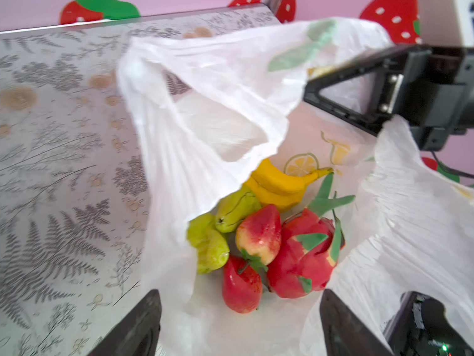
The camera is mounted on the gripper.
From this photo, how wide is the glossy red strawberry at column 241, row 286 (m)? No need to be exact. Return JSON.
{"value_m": 0.05}
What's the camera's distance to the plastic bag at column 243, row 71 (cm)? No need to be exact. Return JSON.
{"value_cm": 14}
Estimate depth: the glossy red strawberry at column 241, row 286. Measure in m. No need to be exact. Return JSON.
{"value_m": 0.25}
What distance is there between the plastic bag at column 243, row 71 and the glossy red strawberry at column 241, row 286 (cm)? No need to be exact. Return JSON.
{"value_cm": 22}
